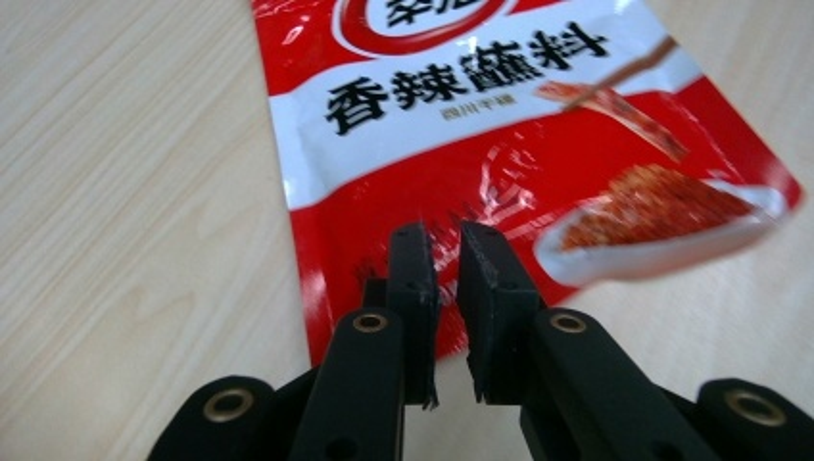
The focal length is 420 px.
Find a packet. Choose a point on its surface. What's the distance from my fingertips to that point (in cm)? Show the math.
Where the fingertips would meet: pixel (442, 258), depth: about 11.4 cm
Packet: pixel (525, 116), depth: about 14.4 cm
Ahead = object depth - fingertip depth = 14.4 - 11.4 = 3.0 cm
Right of the fingertips: about 3.1 cm
Down from the fingertips: about -4.7 cm
Straight-line distance = sqrt(ahead^2 + right^2 + down^2) = sqrt(3.0^2 + 3.1^2 + (-4.7)^2) = 6.4 cm
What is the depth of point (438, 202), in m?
0.135
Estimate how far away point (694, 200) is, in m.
0.125
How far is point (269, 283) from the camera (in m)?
0.154
